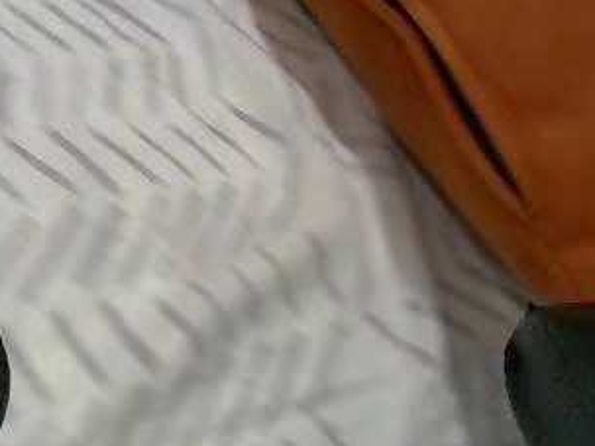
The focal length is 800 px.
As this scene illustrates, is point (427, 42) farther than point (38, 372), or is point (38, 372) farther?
point (427, 42)

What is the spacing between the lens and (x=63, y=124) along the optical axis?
30.2 cm

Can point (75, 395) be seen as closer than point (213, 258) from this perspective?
Yes

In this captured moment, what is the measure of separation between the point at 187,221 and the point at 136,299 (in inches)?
1.57

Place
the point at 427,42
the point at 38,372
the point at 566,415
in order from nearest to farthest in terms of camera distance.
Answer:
the point at 566,415 → the point at 38,372 → the point at 427,42

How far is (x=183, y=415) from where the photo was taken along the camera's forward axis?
26.6cm

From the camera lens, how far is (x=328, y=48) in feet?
1.245

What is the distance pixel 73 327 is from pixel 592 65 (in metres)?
0.203

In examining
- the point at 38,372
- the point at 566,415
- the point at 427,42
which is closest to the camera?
the point at 566,415

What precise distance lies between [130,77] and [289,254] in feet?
0.328

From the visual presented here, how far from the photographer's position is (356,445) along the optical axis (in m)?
0.292

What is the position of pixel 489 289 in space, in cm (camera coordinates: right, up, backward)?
(8.0, -2.9, -34.1)

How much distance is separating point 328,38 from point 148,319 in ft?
0.576

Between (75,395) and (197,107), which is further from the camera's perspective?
(197,107)

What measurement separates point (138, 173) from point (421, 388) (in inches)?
5.45

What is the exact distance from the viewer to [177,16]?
356 mm

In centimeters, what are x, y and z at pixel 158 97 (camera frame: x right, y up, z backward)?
(-5.8, 5.2, -32.7)

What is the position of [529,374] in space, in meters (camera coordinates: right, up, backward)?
(0.029, -0.019, -0.102)

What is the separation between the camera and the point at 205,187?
0.311 m

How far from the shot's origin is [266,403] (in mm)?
282

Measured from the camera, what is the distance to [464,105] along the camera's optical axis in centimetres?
28.6

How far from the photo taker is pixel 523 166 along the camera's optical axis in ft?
0.899

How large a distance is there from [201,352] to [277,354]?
3.0cm
